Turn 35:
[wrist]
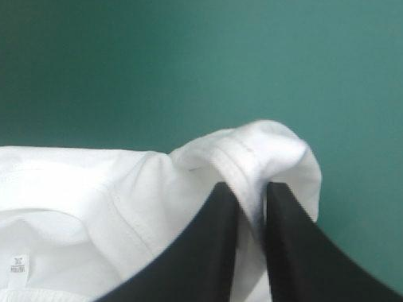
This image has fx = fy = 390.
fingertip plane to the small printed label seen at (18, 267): 4.6 cm
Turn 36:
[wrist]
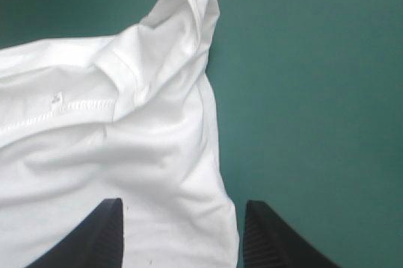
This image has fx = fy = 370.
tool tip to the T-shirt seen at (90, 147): 22.1 cm
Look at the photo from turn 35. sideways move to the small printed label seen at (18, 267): Left 11.0 cm
